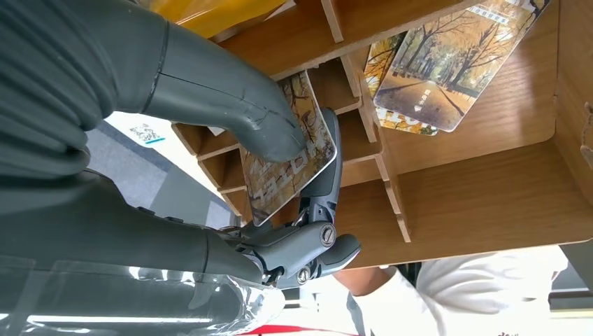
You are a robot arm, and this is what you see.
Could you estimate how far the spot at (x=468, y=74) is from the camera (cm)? 16.2cm.
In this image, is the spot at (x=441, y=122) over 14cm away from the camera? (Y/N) Y.
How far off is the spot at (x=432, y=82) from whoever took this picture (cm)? 16.8cm.
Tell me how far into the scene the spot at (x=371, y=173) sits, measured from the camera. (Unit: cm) 21.6cm.
